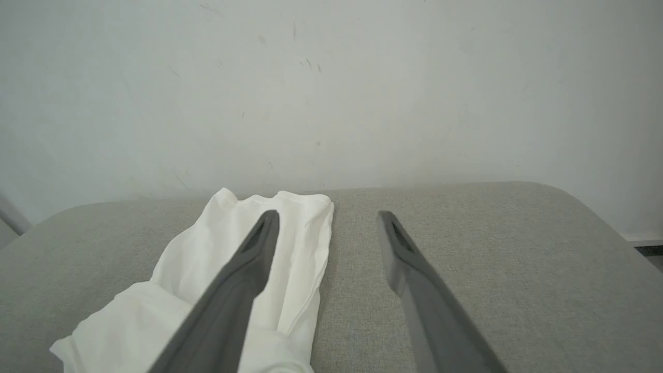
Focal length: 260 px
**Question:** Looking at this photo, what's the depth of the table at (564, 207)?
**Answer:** Roughly 377 millimeters

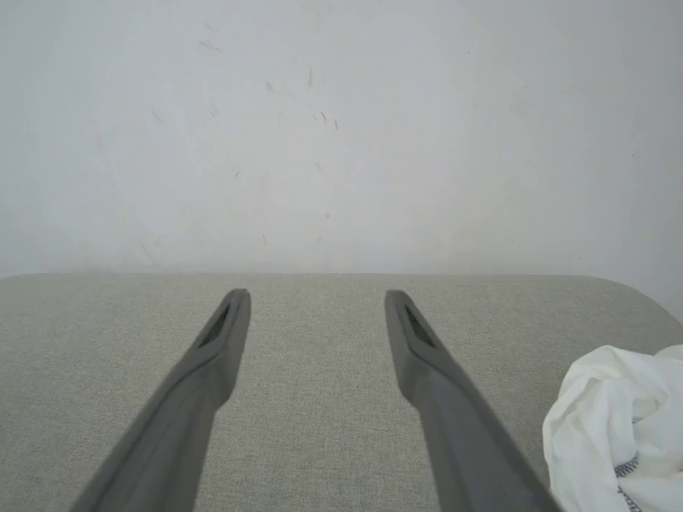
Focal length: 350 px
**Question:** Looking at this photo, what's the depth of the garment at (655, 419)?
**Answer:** Roughly 212 millimeters

